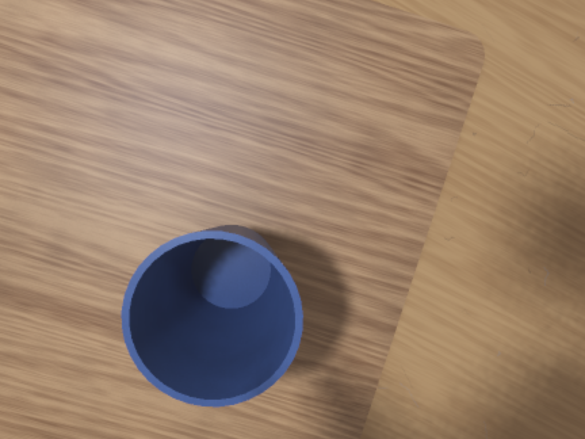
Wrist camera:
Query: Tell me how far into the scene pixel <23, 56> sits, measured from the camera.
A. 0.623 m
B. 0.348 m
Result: B.
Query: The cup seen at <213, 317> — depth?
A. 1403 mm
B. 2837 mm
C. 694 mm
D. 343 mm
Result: D.
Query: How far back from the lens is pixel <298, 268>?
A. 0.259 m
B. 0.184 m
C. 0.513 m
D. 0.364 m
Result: D.
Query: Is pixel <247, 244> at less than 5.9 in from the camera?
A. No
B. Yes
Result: A.
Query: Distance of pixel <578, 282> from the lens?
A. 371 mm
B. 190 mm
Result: A.
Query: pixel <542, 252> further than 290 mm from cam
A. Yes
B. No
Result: A.
